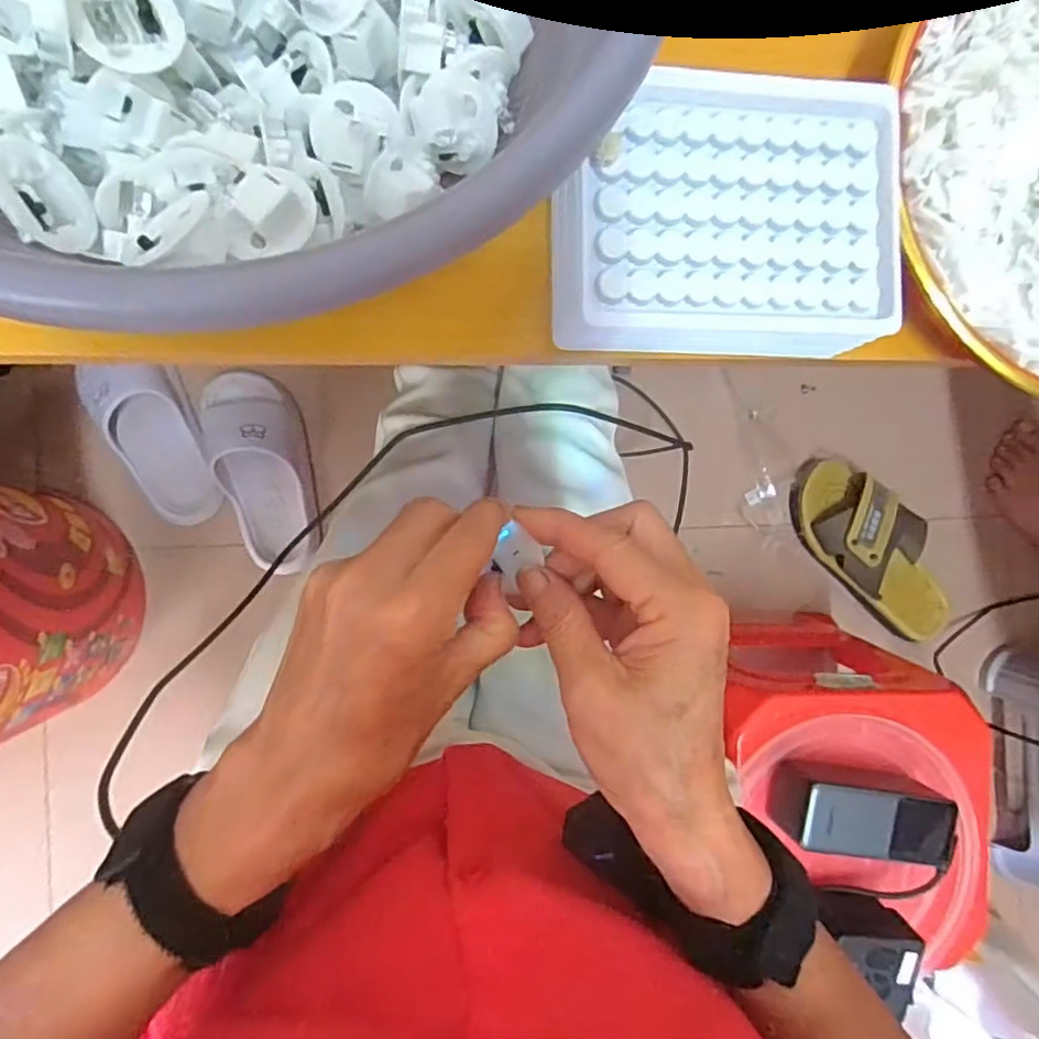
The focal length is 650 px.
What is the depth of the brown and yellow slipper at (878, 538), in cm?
81.4
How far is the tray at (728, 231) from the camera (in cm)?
25.7
